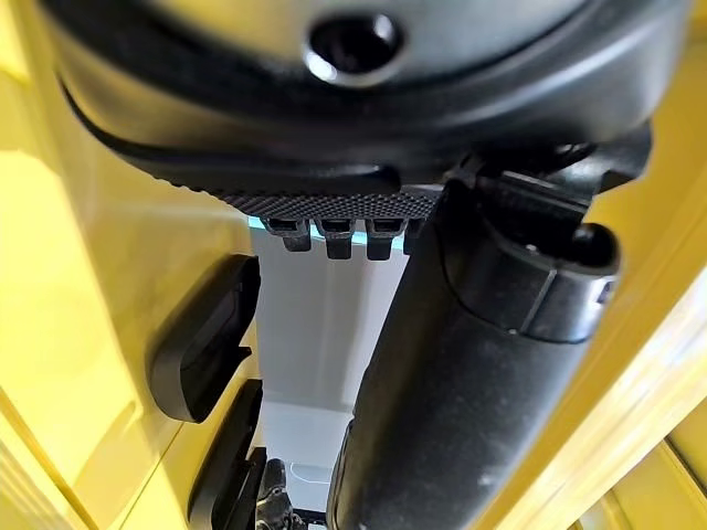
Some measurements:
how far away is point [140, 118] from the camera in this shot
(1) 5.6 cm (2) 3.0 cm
1
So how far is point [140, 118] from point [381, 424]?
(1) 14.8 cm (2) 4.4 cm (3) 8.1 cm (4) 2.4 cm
3
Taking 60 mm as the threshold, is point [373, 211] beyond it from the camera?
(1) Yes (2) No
1
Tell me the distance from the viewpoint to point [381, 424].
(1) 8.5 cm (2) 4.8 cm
1
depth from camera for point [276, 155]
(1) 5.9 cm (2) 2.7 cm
1
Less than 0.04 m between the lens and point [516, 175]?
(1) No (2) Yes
1
